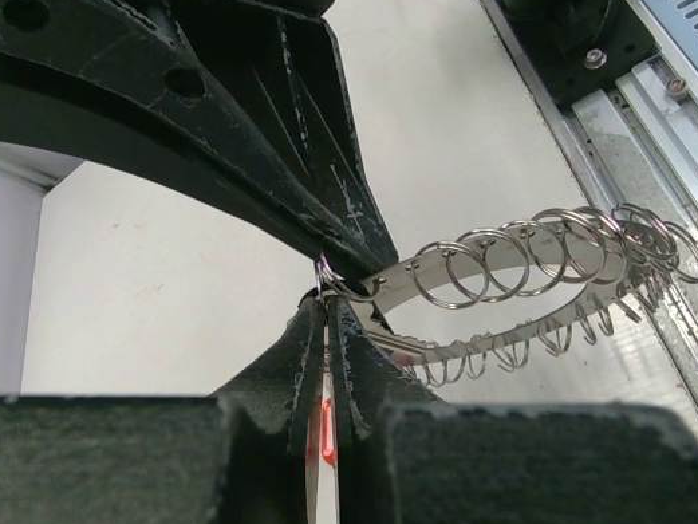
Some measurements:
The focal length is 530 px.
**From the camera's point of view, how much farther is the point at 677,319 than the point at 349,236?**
14.5 centimetres.

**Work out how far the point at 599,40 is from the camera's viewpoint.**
36.1 centimetres.

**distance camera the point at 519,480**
3.2 centimetres.

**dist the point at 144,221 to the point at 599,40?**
50.8 centimetres.

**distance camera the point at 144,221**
62.5 centimetres.

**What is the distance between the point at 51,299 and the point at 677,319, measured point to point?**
71.3 centimetres.

